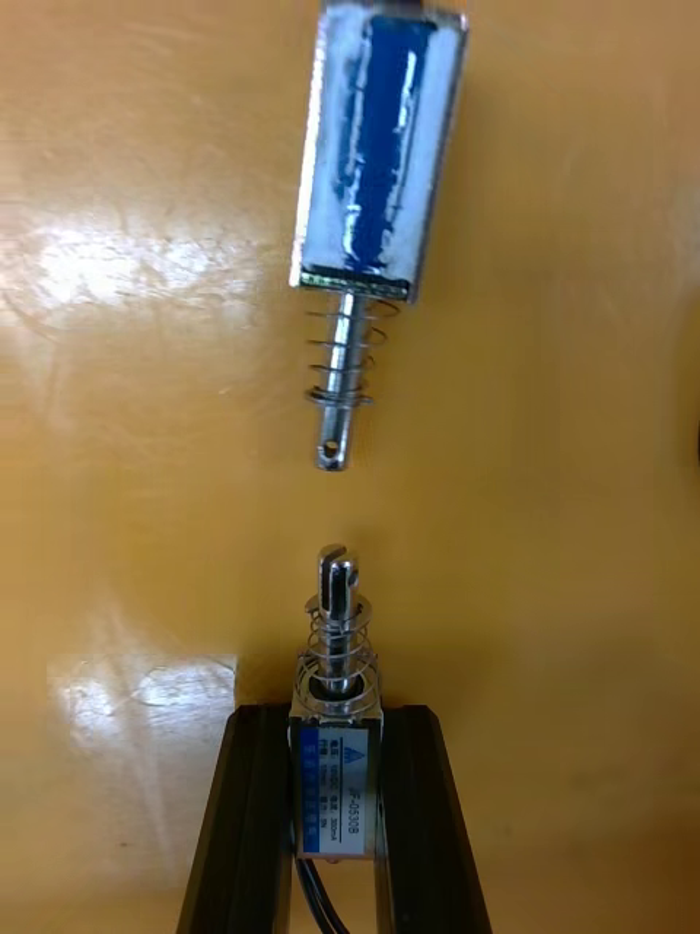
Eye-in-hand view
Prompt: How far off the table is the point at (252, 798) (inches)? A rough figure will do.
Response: 1 in

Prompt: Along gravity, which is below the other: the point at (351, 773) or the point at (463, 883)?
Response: The point at (351, 773)

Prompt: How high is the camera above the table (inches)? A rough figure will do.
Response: 3 in

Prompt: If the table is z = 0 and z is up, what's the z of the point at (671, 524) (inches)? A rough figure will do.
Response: 0 in

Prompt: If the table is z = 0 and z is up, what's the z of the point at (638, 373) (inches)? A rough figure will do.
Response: 0 in

